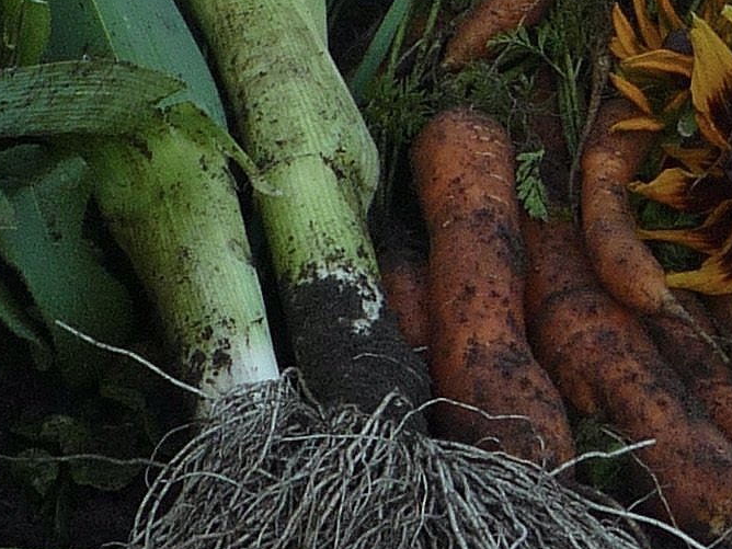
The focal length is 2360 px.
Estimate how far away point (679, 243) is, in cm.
96.0
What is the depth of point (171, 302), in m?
0.876
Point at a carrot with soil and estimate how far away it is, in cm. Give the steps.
Location: (480, 294)
Edges: (449, 112), (510, 452)
Size in the image = sqrt((510 - 449)^2 + (452 - 112)^2) = 345 px
True size ≈ 13.6 cm
Depth = focal length * true size / size in the image = 2360 * 13.6 / 345 = 93.0 cm
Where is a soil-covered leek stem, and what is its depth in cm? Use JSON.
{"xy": [236, 29], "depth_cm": 93.3}
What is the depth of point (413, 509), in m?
0.814
